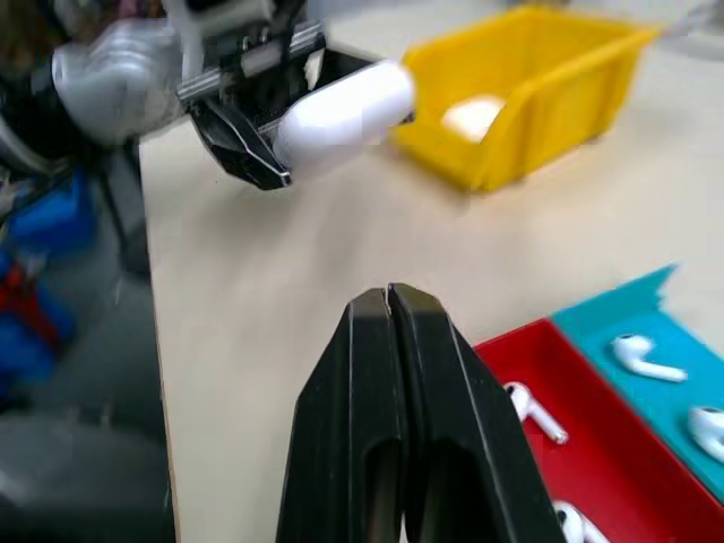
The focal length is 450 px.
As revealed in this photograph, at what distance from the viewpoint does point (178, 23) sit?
0.676ft

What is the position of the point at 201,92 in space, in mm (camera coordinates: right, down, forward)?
(-66, -76, 189)

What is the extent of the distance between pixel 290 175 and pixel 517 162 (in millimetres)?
228

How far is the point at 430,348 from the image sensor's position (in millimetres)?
68

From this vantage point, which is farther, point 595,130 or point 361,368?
point 595,130

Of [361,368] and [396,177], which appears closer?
[361,368]

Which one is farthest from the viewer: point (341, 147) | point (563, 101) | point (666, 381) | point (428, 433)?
point (563, 101)

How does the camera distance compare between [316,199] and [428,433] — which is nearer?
[428,433]

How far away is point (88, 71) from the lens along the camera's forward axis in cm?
25.3

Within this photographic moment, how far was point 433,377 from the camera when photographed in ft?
0.209

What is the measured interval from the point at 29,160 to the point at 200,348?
16.1 centimetres

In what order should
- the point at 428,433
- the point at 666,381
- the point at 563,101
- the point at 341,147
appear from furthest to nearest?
the point at 563,101 > the point at 666,381 > the point at 341,147 > the point at 428,433

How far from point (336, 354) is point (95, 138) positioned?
0.948 ft

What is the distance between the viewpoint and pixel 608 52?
300 mm

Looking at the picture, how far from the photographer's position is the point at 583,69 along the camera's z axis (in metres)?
0.294

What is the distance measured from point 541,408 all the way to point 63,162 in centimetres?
32.3

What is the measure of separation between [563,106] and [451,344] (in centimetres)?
30.6

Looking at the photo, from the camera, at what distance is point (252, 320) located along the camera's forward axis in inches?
11.07

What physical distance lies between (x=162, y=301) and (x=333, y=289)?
11.8cm

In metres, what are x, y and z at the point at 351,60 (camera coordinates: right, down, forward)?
(-0.003, -0.101, 0.213)

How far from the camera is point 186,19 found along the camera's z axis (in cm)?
20.2

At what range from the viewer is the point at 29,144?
0.273m

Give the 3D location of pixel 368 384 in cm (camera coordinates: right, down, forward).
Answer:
(0.2, 1.6, 6.3)
